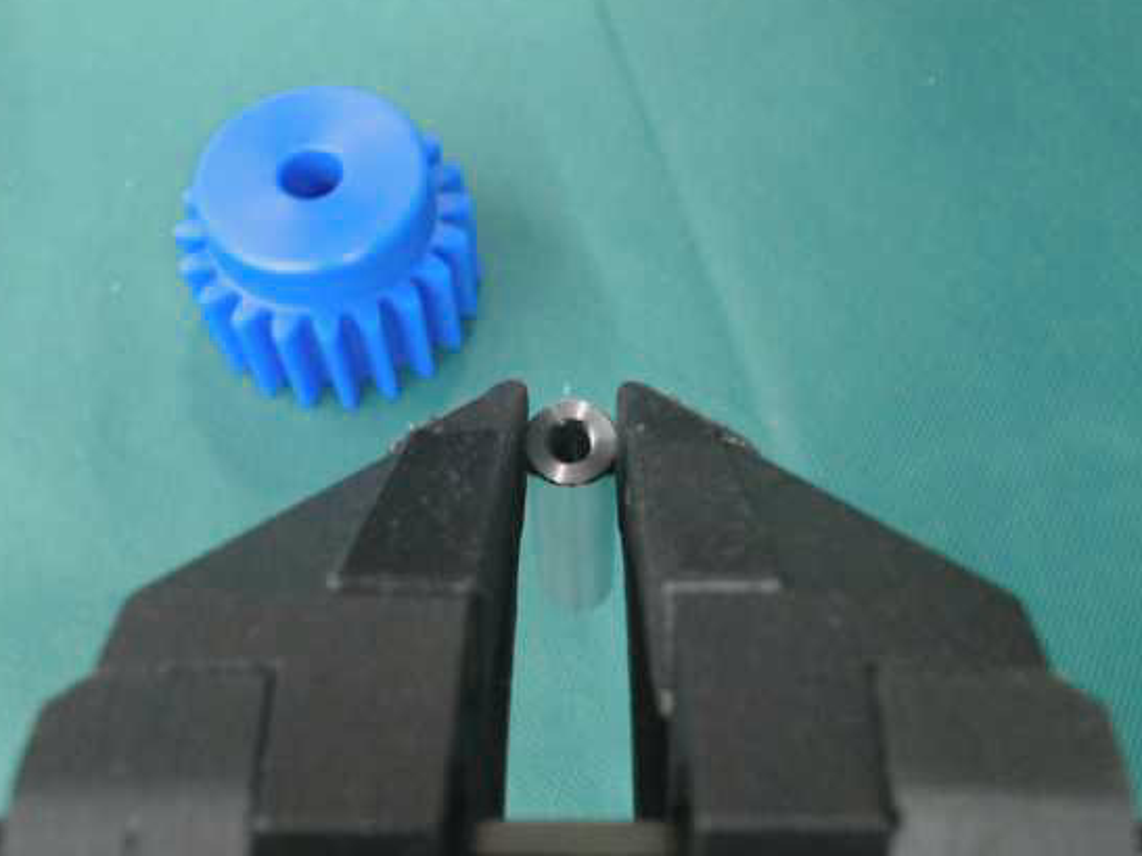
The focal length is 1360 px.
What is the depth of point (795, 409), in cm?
30.3
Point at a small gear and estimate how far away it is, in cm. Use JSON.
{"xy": [329, 264], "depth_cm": 27.3}
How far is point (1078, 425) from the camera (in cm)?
29.9
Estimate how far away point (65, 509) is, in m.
0.294
